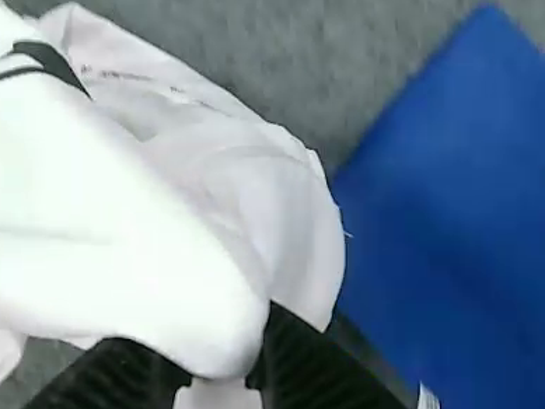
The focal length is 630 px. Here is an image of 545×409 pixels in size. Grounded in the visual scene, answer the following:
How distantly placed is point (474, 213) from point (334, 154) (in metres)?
0.066

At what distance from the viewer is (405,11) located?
29.5cm

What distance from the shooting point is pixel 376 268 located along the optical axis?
0.876 feet

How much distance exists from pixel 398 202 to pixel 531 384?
97 millimetres

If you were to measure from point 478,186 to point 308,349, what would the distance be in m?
0.189

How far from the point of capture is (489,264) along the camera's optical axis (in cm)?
27.2

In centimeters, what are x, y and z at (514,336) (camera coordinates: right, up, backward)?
(10.3, -5.6, -27.2)

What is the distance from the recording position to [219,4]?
281mm

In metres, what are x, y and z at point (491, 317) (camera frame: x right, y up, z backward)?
(0.093, -0.048, -0.271)

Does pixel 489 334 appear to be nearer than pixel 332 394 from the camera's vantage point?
No

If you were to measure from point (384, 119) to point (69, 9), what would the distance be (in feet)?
0.453

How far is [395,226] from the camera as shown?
0.270 meters

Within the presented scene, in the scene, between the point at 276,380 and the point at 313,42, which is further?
the point at 313,42

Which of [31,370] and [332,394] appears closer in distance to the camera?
[332,394]

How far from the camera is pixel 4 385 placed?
26.9cm

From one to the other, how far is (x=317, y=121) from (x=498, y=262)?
9.9 centimetres

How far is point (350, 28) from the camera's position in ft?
0.954

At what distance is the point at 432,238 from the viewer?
270 millimetres

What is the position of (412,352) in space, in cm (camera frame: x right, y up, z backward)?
(5.9, -6.2, -26.7)

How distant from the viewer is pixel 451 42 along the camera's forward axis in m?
0.288
